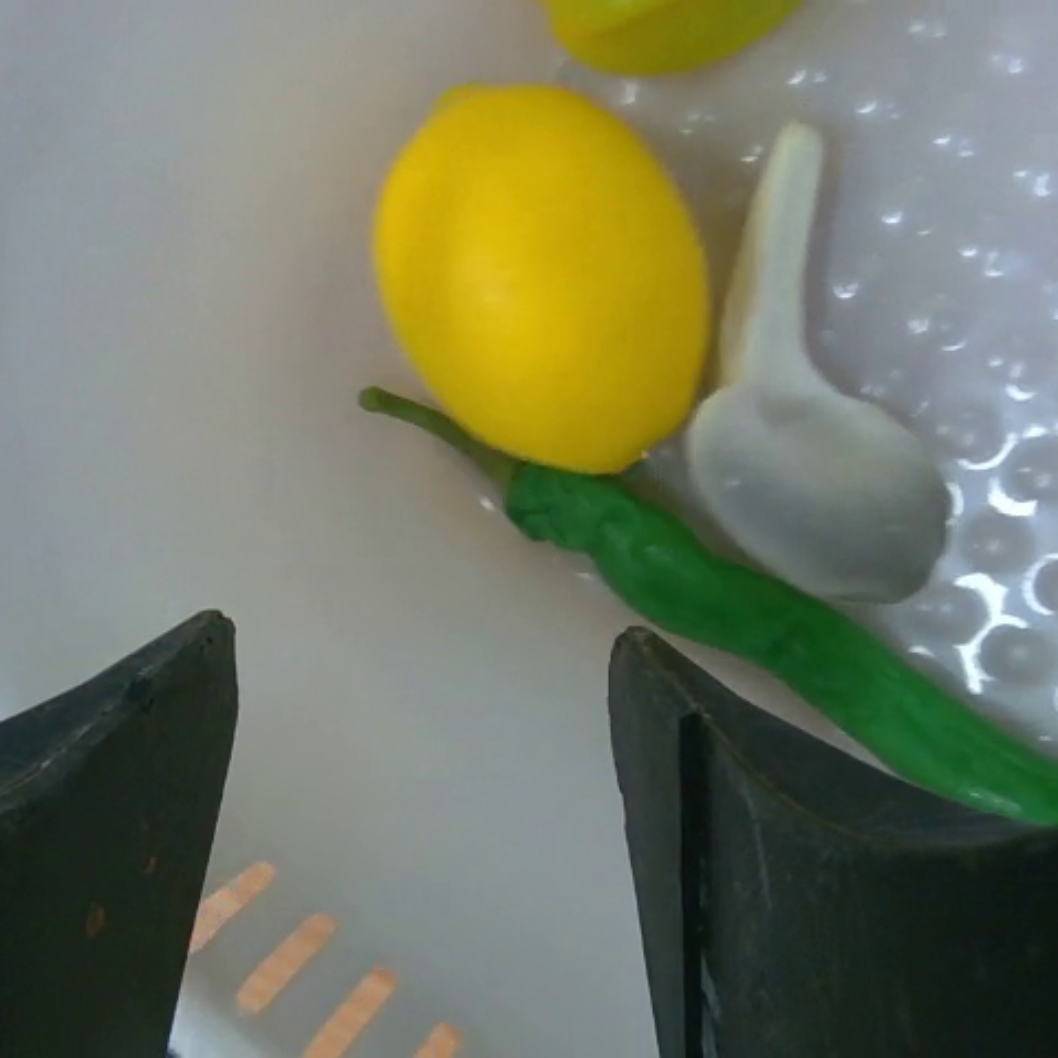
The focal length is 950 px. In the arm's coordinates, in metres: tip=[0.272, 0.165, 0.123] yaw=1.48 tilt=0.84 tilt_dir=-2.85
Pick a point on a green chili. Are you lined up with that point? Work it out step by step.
Green chili: pixel (704, 596)
Going straight down, the gripper lands at: (574, 561)
Error right in the image ~ 0.033 m
Error up in the image ~ -0.004 m
Image right, in the arm's axes = (cos(yaw), sin(yaw)) = (cos(1.48), sin(1.48)) = (0.091, 0.996)
Image up, in the arm's axes = (-sin(yaw), cos(yaw)) = (-0.996, 0.091)
Move = error right * image right + error up * image up = 0.033 * (0.091, 0.996) + (-0.004) * (-0.996, 0.091) = (0.007, 0.033) m
New position = tip + move = (0.272, 0.165) + (0.007, 0.033) = (0.279, 0.198) m
Length of the move = sqrt(0.007**2 + 0.033**2) = 0.034 m
Lined up (within 0.02 m)? 0.034 >= 0.02, so no
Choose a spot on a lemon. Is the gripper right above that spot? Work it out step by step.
Lemon: pixel (541, 263)
Going straight down, the gripper lands at: (574, 561)
Error right in the image ~ 0.009 m, after correcting for the viewing angle (in raw pixels, the point is left of the landing spot)
Error up in the image ~ 0.061 m
Image right, in the arm's axes = (cos(yaw), sin(yaw)) = (cos(1.48), sin(1.48)) = (0.091, 0.996)
Image up, in the arm's axes = (-sin(yaw), cos(yaw)) = (-0.996, 0.091)
Move = error right * image right + error up * image up = 0.009 * (0.091, 0.996) + 0.061 * (-0.996, 0.091) = (-0.060, 0.015) m
New position = tip + move = (0.272, 0.165) + (-0.060, 0.015) = (0.212, 0.180) m
Length of the move = sqrt((-0.060)**2 + 0.015**2) = 0.062 m
Lined up (within 0.02 m)? 0.062 >= 0.02, so no
